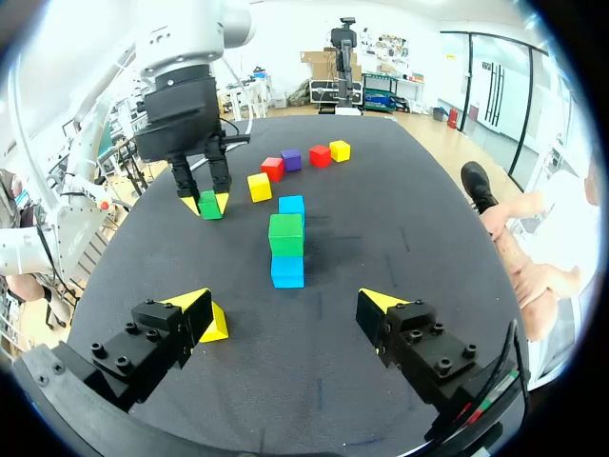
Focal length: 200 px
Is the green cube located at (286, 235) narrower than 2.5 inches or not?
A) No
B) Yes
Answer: B
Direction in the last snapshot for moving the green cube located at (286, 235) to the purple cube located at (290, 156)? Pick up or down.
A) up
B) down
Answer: A
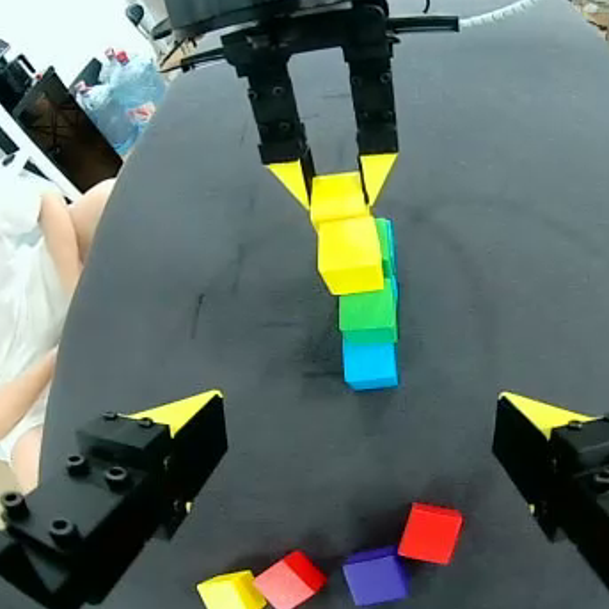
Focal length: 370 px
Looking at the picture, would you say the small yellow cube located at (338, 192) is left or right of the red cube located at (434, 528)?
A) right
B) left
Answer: B
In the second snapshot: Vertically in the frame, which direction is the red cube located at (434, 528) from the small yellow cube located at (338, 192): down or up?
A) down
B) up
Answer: A
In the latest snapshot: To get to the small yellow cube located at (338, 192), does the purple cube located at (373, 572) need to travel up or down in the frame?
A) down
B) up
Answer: B
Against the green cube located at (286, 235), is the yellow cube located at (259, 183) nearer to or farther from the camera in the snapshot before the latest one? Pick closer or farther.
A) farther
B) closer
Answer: A
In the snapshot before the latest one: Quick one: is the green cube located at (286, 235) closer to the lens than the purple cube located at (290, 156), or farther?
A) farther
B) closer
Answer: B
